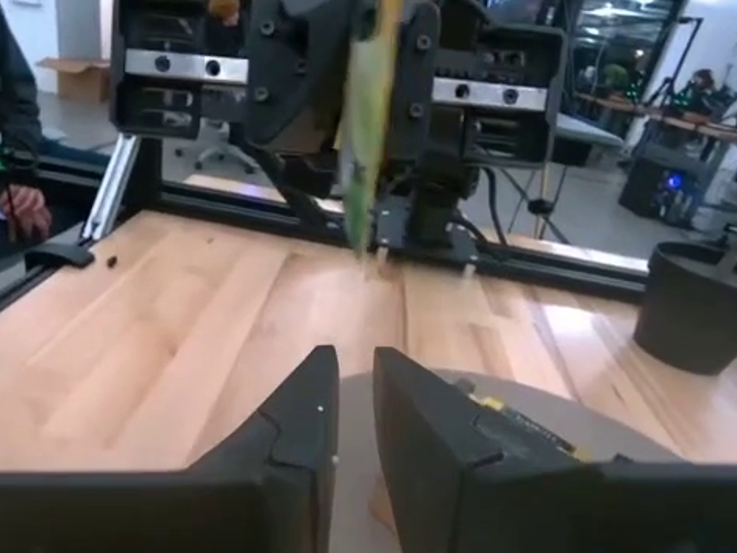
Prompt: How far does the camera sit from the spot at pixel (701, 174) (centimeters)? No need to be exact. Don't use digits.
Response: Four hundred thirty-six centimetres

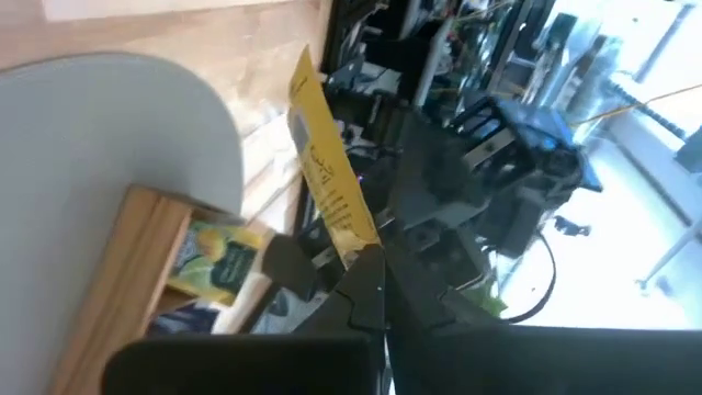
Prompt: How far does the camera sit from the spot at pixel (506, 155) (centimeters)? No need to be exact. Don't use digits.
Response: Twenty-three centimetres

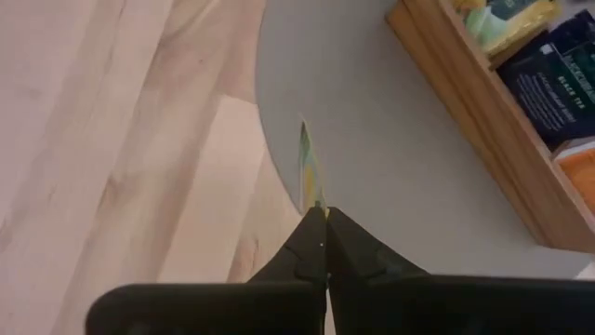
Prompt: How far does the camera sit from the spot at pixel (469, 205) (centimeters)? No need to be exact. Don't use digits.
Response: Twenty-five centimetres

